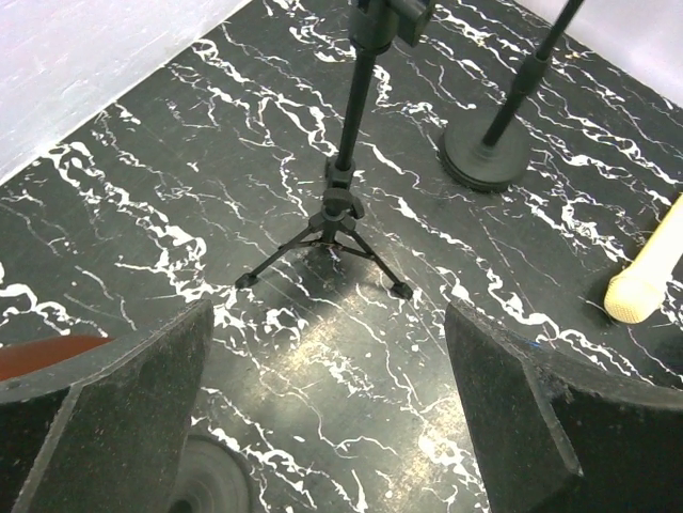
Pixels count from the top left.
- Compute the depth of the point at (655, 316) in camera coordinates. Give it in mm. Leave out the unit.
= 462
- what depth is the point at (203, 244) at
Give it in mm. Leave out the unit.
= 444
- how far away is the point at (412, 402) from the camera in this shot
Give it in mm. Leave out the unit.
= 409
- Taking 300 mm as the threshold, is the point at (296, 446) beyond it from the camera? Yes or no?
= yes
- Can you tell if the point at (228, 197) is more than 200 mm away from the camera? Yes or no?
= yes
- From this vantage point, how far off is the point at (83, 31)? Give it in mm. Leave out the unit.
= 416
